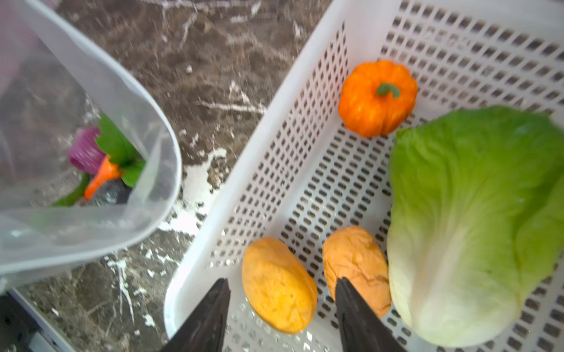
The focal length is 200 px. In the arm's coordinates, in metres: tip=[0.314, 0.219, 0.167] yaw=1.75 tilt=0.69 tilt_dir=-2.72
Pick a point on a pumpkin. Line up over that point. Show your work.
Pumpkin: pixel (379, 93)
Where the gripper would land: (302, 245)
Offset right in the image ≈ 0.085 m
Offset up in the image ≈ 0.146 m
Image right, in the arm's axes = (cos(yaw), sin(yaw)) = (cos(1.75), sin(1.75)) = (-0.178, 0.984)
Image up, in the arm's axes = (-sin(yaw), cos(yaw)) = (-0.984, -0.178)
Move = offset right × image right + offset up × image up = 0.085 × (-0.178, 0.984) + 0.146 × (-0.984, -0.178) = (-0.159, 0.058) m
Target = tip + move = (0.314, 0.219) + (-0.159, 0.058) = (0.155, 0.277) m
Length of the move = √((-0.159)² + 0.058²) = 0.169 m
Lined up already (within 0.02 m)? 0.169 ≥ 0.02, so no
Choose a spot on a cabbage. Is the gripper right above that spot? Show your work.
Cabbage: pixel (476, 232)
Where the gripper would land: (302, 245)
Offset right in the image ≈ 0.126 m
Offset up in the image ≈ 0.022 m
Image right, in the arm's axes = (cos(yaw), sin(yaw)) = (cos(1.75), sin(1.75)) = (-0.178, 0.984)
Image up, in the arm's axes = (-sin(yaw), cos(yaw)) = (-0.984, -0.178)
Move = offset right × image right + offset up × image up = 0.126 × (-0.178, 0.984) + 0.022 × (-0.984, -0.178) = (-0.044, 0.120) m
Target = tip + move = (0.314, 0.219) + (-0.044, 0.120) = (0.270, 0.339) m
Length of the move = √((-0.044)² + 0.120²) = 0.128 m
Lined up (within 0.02 m)? 0.128 ≥ 0.02, so no
